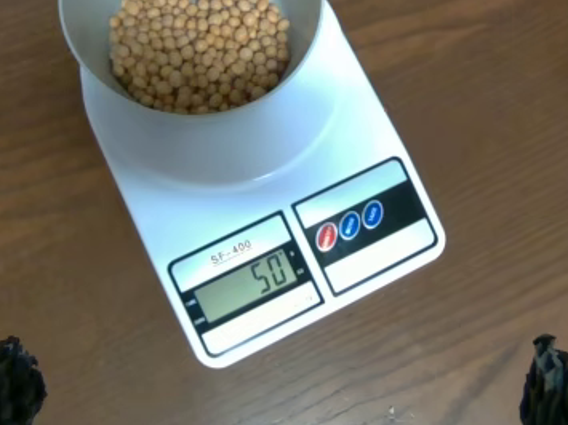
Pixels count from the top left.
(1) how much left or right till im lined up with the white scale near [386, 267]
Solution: I'd say 5.6 centimetres to the right.
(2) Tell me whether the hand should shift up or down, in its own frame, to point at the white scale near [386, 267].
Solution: In gripper coordinates, pointing straight at the white scale near [386, 267] requires the gripper to move down.
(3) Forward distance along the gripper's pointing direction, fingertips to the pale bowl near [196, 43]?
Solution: Looks like 20.4 centimetres.
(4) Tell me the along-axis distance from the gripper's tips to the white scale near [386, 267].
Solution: Approximately 17.2 centimetres.
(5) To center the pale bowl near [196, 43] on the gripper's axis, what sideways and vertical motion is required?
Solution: The alignment correction needed for the pale bowl near [196, 43] in gripper coordinates is 4.6 centimetres to the left and 2.5 centimetres up.
